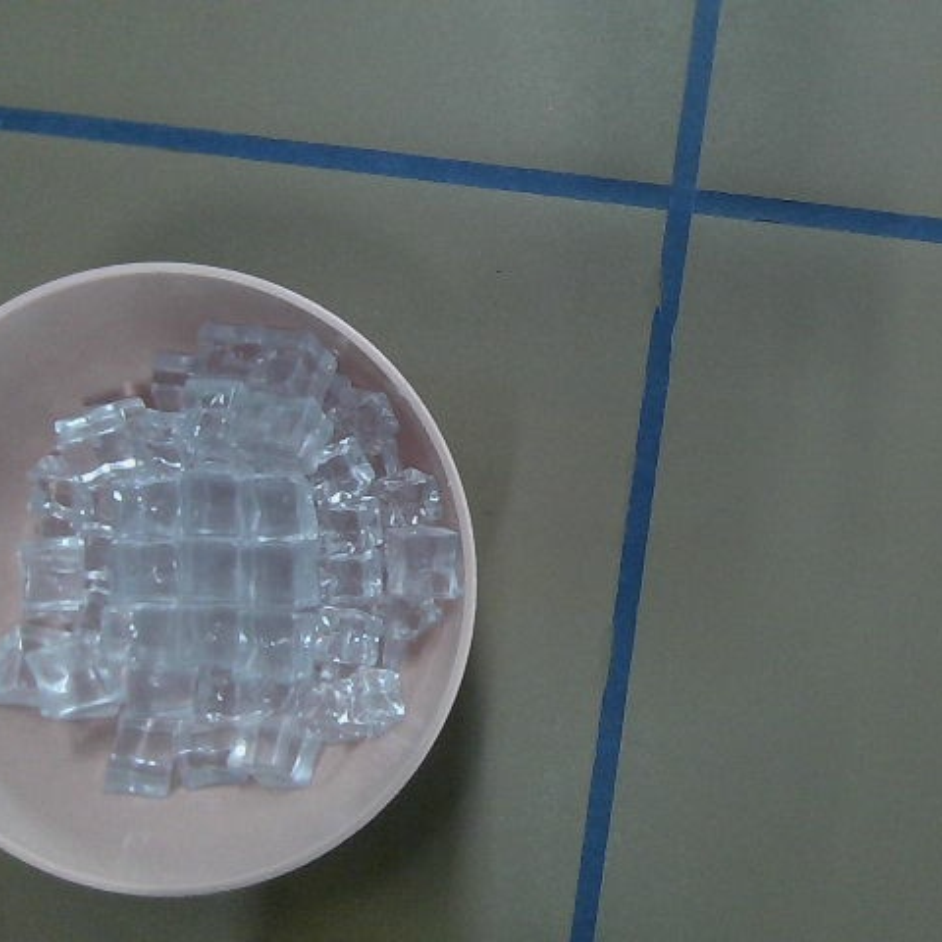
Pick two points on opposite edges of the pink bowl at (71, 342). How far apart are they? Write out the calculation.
True span ≈ 19.7 cm
Edges: (211, 267), (211, 891)
Span in pixels = 891 - 267 = 624 px
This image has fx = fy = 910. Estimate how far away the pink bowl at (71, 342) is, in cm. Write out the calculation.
Depth = focal length · true span / span in pixels = 910 · 19.7 / 624 = 28.7 cm
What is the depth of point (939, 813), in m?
0.377
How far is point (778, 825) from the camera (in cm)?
37.9
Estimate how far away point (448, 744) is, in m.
0.382
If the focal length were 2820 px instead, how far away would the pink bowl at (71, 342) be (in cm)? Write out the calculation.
Depth = focal length · true span / span in pixels = 2820 · 19.7 / 624 = 89.0 cm
